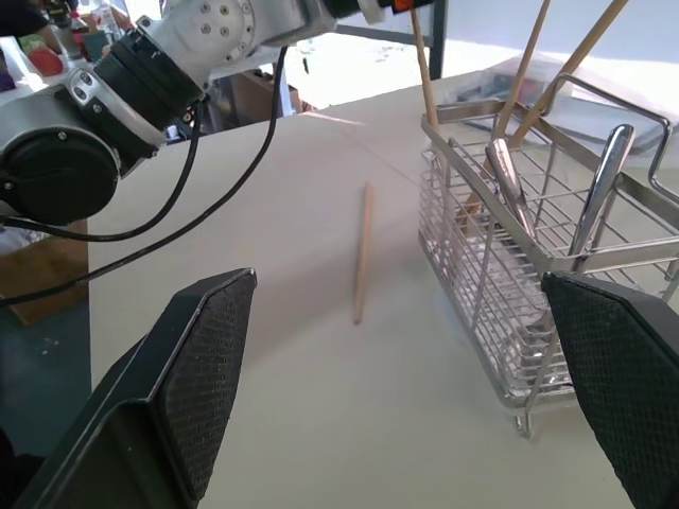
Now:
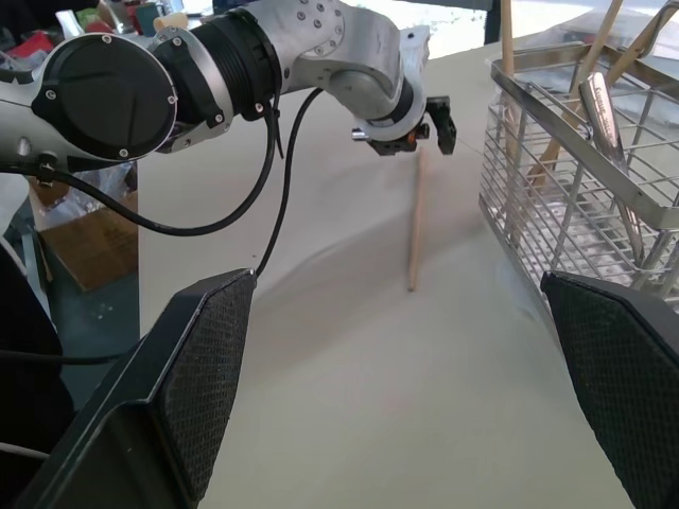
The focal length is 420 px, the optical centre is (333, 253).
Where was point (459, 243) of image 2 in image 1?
[401, 275]
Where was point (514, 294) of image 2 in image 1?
[449, 322]
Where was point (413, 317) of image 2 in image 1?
[358, 348]
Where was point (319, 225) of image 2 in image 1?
[270, 260]
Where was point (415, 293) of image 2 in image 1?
[361, 324]
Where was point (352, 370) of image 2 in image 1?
[302, 402]
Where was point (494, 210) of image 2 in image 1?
[431, 245]
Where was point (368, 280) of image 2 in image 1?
[317, 313]
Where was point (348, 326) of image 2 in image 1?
[298, 359]
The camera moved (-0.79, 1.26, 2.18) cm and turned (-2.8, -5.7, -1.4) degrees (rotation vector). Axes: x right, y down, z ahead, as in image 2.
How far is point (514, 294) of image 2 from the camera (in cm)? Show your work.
Same point in image 1: (449, 322)
Lens distortion: small
Corrected for the turn = (449, 322) rotated by (2.8, 5.7, 1.4) degrees = (493, 306)
Shift in x = 493 − 514 = -21 px
Pixels from centre = 493 − 333 = 160 px
Depth = (focal length × move right − pixels from centre × move ahead) ÷ shift = (420 × (-0.79) − 160 × 2.18) ÷ (-21) = (-331.8 − 348.8) ÷ (-21) = -680.6 ÷ (-21) = 32.4 cm
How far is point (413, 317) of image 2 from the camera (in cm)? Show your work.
Same point in image 1: (358, 348)
Lens distortion: small
Corrected for the turn = (358, 348) rotated by (2.8, 5.7, 1.4) degrees = (398, 329)
Shift in x = 398 − 413 = -15 px
Pixels from centre = 398 − 333 = 65 px
Depth = (focal length × move right − pixels from centre × move ahead) ÷ shift = (420 × (-0.79) − 65 × 2.18) ÷ (-15) = (-331.8 − 141.7) ÷ (-15) = -473.5 ÷ (-15) = 31.6 cm
